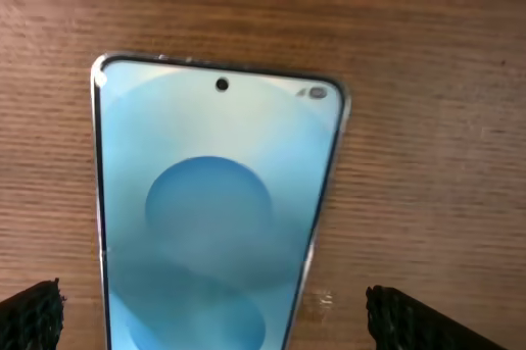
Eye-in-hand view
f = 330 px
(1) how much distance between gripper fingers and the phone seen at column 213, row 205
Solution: 1.2 in.
